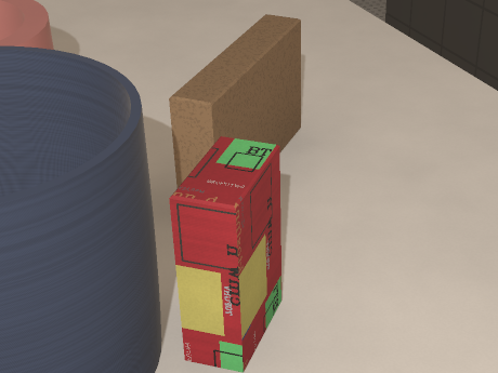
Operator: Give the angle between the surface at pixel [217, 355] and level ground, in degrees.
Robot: 90°
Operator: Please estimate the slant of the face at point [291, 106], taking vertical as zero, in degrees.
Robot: 0°
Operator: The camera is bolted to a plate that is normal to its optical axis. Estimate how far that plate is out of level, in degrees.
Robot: 59°
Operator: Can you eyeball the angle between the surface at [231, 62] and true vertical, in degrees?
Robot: 90°
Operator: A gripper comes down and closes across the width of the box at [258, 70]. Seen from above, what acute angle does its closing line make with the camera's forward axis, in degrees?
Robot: 67°
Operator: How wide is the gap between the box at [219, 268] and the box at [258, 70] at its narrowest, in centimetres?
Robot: 4.1 centimetres
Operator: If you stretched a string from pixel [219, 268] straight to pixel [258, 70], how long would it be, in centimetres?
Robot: 12.5 centimetres
